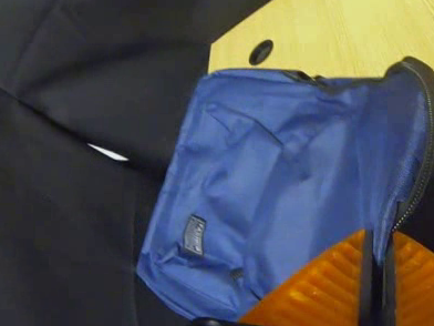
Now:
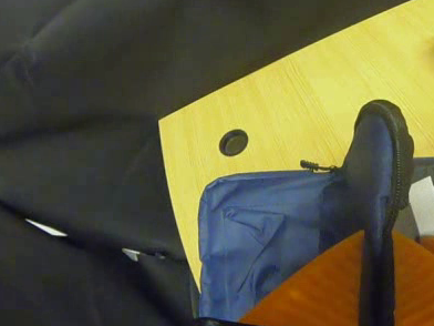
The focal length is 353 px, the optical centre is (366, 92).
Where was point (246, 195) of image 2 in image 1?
[230, 93]
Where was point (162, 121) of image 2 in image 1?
[213, 45]
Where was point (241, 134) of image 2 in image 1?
[269, 44]
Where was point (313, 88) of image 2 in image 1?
out of view
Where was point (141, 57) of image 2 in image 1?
out of view
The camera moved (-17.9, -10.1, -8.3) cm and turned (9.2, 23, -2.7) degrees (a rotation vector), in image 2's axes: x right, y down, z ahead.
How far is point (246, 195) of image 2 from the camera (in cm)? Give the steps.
Same point in image 1: (230, 93)
Lens distortion: too large to triangulate
Depth ≈ 39.2 cm
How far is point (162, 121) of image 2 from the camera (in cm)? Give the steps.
Same point in image 1: (213, 45)
Lens distortion: too large to triangulate
Depth ≈ 63.7 cm
